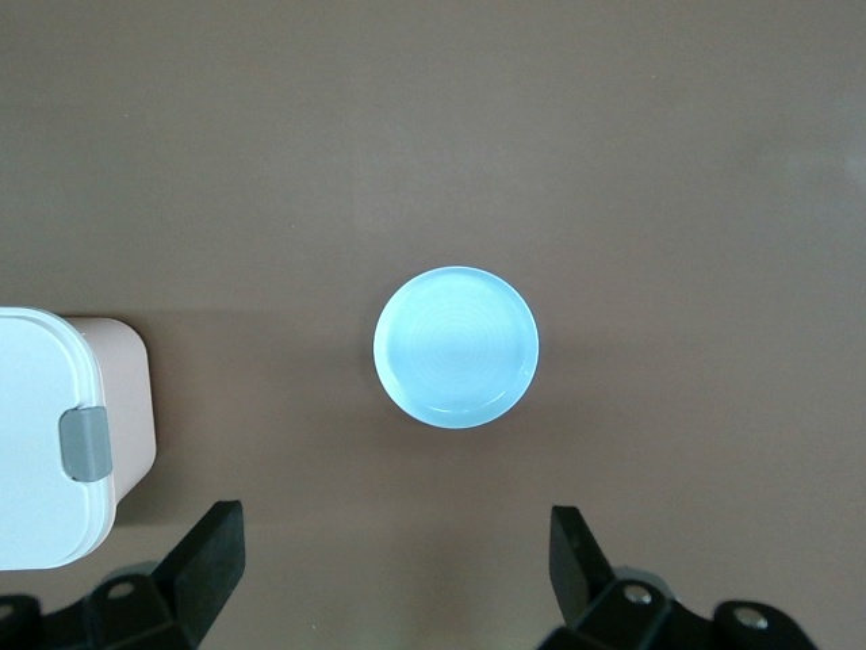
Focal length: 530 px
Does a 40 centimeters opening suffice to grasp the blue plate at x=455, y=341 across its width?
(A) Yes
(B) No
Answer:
(A)
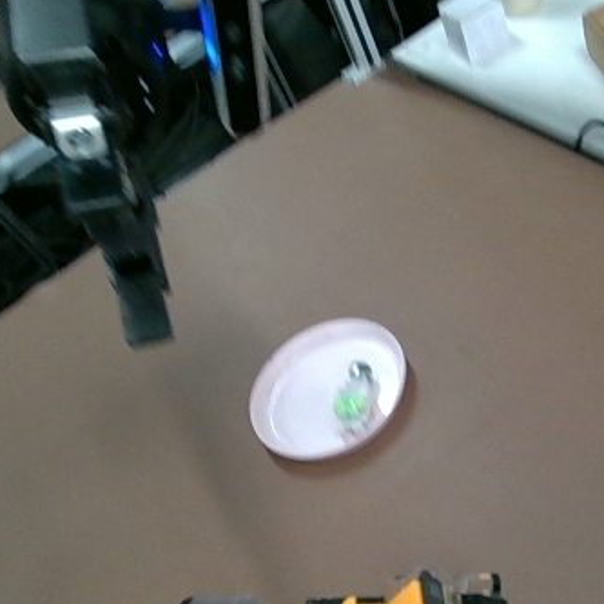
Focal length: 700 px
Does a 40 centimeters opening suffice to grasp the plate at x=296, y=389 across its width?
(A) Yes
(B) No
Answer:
(A)
